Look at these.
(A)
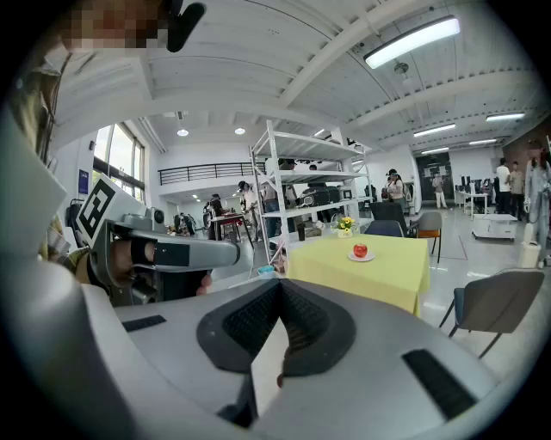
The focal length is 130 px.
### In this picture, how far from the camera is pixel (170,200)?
6.00 m

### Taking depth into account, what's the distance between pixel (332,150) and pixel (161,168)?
7.68 m

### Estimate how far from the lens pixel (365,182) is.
5.12 m

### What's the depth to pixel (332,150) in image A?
1.83 m

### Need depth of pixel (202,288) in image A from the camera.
0.13 m

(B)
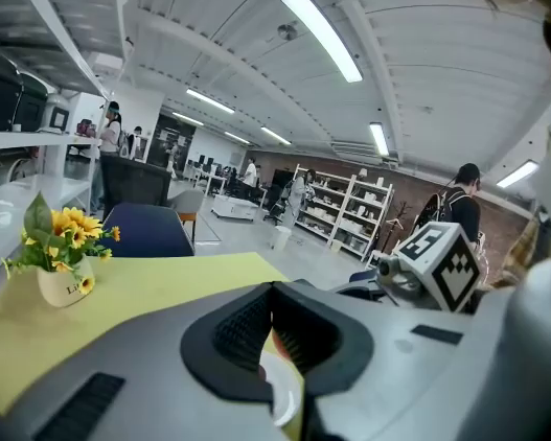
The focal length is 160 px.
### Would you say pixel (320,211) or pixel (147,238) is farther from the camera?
pixel (320,211)

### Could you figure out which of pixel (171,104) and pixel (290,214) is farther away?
pixel (171,104)

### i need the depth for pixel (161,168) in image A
5.04 m

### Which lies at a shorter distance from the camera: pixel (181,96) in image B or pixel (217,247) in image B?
pixel (217,247) in image B

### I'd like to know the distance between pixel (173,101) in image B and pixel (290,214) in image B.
5.26 m

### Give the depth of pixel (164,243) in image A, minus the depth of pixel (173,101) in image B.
-3.69 m

